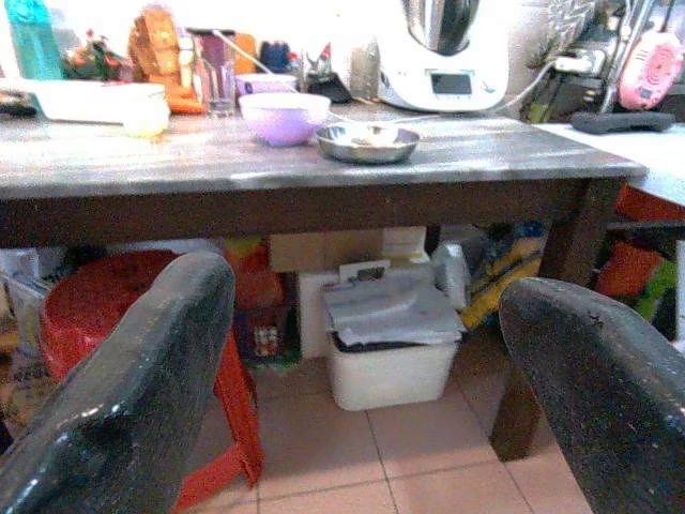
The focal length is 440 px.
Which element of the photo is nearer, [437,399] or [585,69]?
[585,69]

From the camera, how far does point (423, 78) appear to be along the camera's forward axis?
0.911 m

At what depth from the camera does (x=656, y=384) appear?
62 millimetres

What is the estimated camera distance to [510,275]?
1.124m

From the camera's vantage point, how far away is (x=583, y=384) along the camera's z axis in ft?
0.246

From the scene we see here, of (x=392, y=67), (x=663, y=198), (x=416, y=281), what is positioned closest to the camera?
(x=663, y=198)

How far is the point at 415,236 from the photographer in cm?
123.6

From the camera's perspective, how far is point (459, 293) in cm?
112.9

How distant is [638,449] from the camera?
63 millimetres

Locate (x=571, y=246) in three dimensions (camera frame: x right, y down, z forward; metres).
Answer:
(0.358, -0.017, 0.692)

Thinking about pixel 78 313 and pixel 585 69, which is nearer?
pixel 78 313

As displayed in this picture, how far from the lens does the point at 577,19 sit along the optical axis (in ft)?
3.381

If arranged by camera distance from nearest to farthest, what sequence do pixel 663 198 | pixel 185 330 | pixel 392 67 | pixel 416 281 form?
pixel 185 330 → pixel 663 198 → pixel 392 67 → pixel 416 281

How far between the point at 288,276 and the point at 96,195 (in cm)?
70.4

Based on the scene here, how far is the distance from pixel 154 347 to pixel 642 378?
0.072 m

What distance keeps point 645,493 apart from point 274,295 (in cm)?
113.7

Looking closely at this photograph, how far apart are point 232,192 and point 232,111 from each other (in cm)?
39.1

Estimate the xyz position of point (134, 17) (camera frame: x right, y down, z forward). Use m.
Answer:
(-0.448, -0.504, 0.904)

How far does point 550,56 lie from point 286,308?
93.7cm

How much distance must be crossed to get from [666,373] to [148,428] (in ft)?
0.243

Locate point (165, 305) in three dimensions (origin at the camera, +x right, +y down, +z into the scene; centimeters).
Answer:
(-3.0, 0.8, 7.2)

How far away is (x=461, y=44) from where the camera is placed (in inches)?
36.51

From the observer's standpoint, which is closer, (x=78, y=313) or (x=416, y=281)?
(x=78, y=313)
